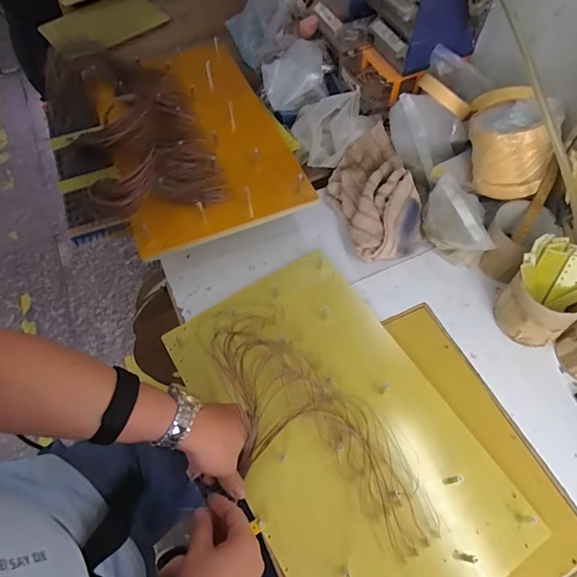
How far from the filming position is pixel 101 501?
0.477 meters

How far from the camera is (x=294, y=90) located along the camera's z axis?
0.747m

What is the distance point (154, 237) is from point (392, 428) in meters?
0.442

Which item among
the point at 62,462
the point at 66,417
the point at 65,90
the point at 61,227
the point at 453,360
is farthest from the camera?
the point at 61,227

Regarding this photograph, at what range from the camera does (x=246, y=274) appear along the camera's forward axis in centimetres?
70.6

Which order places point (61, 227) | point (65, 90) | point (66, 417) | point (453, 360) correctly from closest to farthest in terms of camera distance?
point (66, 417) < point (453, 360) < point (65, 90) < point (61, 227)

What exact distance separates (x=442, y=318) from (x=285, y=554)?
39.8 cm

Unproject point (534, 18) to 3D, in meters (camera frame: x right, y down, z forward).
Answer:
(0.403, -0.441, 0.677)

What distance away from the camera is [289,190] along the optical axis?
682 millimetres

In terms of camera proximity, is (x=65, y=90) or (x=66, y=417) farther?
(x=65, y=90)

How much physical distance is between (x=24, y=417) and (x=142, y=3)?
109.9 cm

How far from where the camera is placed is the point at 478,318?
2.137 feet

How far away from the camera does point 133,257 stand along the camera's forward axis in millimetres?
1621

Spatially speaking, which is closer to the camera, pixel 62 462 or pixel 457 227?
pixel 62 462

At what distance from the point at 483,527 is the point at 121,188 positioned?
25.15 inches

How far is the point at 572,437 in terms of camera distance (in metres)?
0.560

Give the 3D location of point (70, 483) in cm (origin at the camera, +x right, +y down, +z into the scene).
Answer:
(-25.3, 22.6, 48.1)

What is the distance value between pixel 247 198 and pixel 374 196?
213mm

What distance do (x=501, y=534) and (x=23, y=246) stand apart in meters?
1.833

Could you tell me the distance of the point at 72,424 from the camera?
1.212 feet

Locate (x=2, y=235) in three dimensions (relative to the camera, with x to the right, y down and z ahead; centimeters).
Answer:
(-118.7, -22.1, 172.0)

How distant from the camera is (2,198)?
70.47 inches
